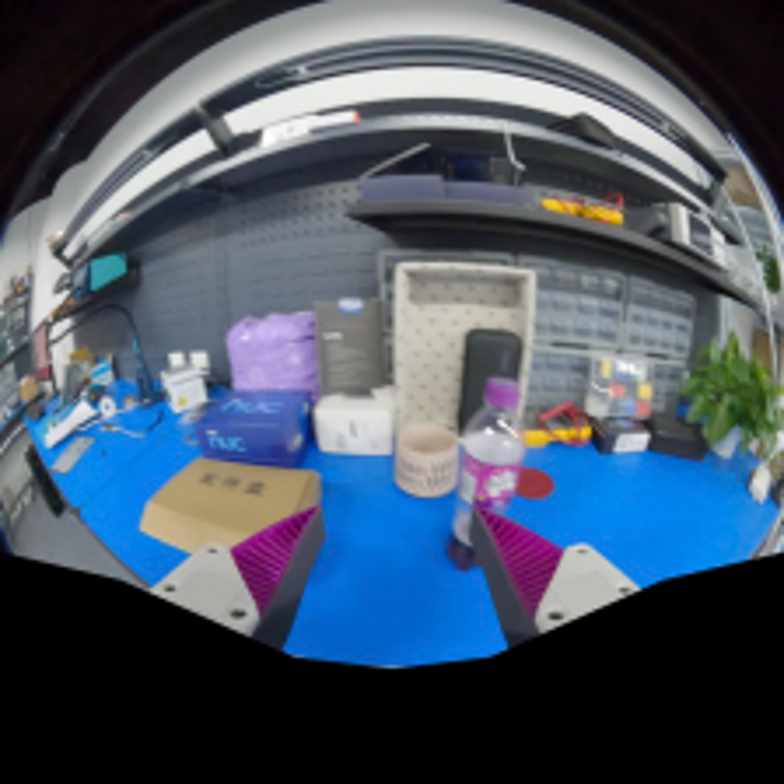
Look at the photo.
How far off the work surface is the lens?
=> Approximately 13.2 inches.
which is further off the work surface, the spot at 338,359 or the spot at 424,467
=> The spot at 338,359.
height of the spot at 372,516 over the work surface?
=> Approximately 0.0 inches.
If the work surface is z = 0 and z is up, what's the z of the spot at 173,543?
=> Approximately 0.9 inches.
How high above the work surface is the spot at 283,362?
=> Approximately 6.3 inches.
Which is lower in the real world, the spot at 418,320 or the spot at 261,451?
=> The spot at 261,451.
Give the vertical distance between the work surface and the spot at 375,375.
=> Approximately 4.9 inches.
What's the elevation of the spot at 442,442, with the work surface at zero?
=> Approximately 2.4 inches.
